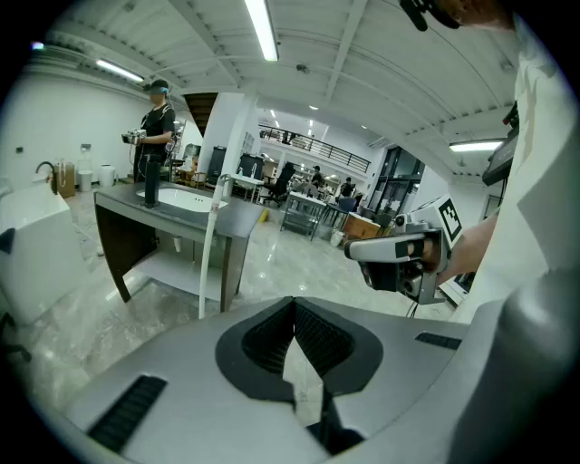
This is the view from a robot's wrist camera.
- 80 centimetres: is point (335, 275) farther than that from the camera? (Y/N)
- Y
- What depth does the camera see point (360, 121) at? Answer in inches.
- 88.4 inches or so.
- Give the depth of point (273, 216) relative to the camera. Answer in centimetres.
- It's about 298.5 centimetres away.
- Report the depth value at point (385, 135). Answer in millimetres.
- 2277 millimetres, roughly.
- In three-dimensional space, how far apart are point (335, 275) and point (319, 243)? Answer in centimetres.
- roughly 97.3 centimetres
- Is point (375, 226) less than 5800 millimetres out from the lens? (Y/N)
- Y
